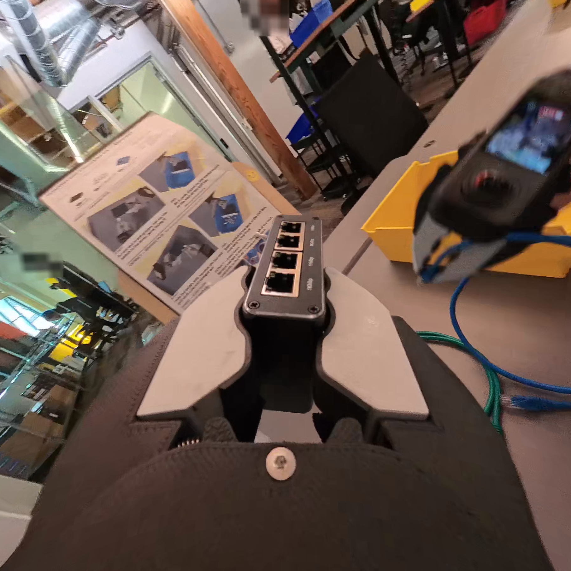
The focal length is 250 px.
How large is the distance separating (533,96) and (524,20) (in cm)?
156.3

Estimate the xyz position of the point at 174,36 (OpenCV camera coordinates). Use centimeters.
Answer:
(-150.0, -336.6, 347.2)

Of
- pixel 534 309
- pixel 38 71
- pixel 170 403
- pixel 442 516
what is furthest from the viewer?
pixel 38 71

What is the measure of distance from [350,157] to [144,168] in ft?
8.28

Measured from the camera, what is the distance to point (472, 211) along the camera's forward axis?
136 millimetres

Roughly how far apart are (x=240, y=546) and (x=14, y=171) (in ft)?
20.19

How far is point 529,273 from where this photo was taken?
34.7 centimetres

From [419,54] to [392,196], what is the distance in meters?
4.88

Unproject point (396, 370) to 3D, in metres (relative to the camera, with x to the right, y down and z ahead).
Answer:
(0.032, 0.024, 0.072)

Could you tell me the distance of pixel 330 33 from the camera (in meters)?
1.93

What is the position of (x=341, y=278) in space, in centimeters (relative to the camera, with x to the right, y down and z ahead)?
(2.6, -0.4, 11.5)

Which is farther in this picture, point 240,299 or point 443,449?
point 240,299

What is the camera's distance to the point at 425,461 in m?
0.05

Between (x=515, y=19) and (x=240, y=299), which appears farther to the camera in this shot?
(x=515, y=19)

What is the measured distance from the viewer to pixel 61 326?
16.192ft

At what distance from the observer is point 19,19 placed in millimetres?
1891

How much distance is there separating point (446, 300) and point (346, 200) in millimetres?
2127

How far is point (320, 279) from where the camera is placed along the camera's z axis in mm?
99

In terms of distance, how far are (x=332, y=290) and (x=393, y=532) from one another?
76 millimetres

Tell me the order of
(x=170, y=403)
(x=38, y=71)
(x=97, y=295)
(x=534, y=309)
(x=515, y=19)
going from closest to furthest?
1. (x=170, y=403)
2. (x=534, y=309)
3. (x=515, y=19)
4. (x=38, y=71)
5. (x=97, y=295)

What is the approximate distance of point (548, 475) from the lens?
0.23 m

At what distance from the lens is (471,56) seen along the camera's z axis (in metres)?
3.01

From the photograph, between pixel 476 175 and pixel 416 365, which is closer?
pixel 416 365
